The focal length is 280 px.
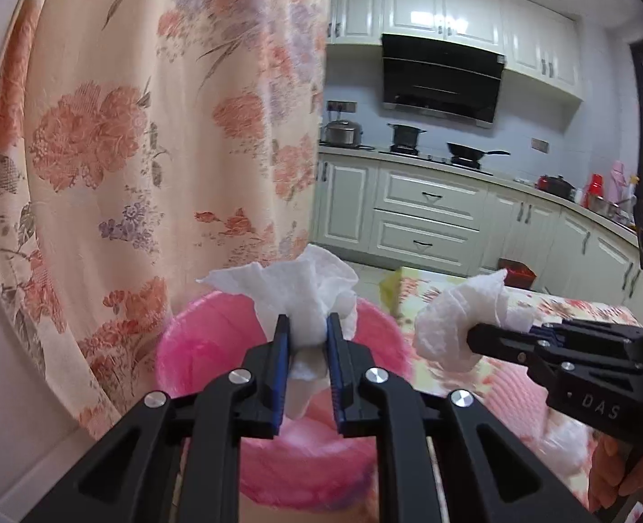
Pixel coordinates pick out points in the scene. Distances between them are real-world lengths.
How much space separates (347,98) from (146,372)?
7.742 feet

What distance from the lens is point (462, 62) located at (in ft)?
4.57

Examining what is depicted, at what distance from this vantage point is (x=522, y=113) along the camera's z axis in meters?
1.58

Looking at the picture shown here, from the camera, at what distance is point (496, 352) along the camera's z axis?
125mm

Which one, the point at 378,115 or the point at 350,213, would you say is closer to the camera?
the point at 350,213

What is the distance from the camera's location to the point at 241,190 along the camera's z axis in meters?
0.37

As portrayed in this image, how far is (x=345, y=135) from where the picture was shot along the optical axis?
1.87 metres

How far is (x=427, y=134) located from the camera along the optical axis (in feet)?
6.38

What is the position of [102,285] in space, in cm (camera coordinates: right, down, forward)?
(-20.3, 2.3, 20.2)

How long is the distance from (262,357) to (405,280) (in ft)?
1.55

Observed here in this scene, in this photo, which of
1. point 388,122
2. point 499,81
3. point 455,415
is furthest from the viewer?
point 388,122

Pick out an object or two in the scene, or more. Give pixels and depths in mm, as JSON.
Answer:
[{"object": "crumpled tissue", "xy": [297, 288], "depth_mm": 115}]

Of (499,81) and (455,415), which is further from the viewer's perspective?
(499,81)

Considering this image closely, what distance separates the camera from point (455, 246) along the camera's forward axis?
1.69 meters

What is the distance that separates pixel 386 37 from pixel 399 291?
189.8 cm

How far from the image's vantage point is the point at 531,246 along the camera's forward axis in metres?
1.50

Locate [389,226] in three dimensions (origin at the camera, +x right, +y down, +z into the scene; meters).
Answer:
(0.452, -0.228, 1.802)

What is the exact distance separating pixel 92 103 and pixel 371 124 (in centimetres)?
223.7
